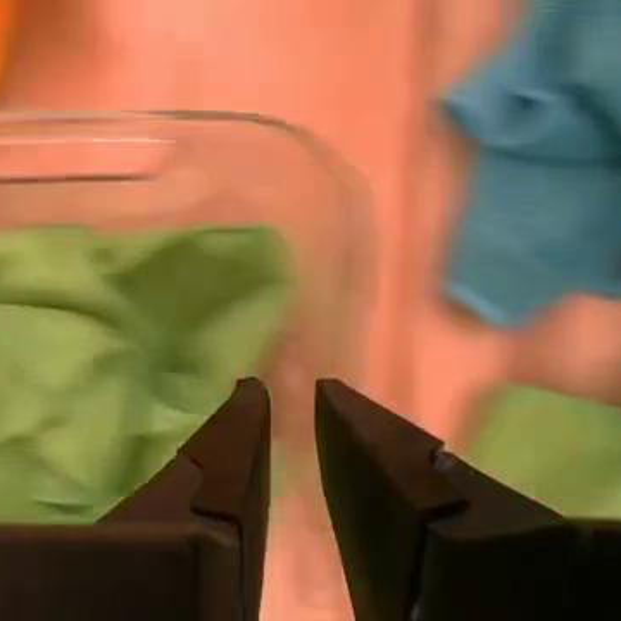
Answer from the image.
Q1. What distance is the towel at [78, 364] from the robot's fingertips? Tell me briefly.
A1. Distance is 92 mm.

